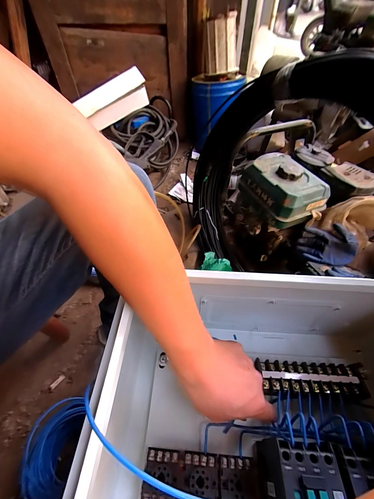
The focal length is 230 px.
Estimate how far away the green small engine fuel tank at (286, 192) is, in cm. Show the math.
Edge pixels: (254, 160), (322, 211)
Actual size: about 26.5 cm
Apparent size = sqrt((322 - 254)^2 + (211 - 160)^2) = 85 px
Depth = focal length * actual size / apparent size = 230 * 26.5 / 85 = 71.7 cm
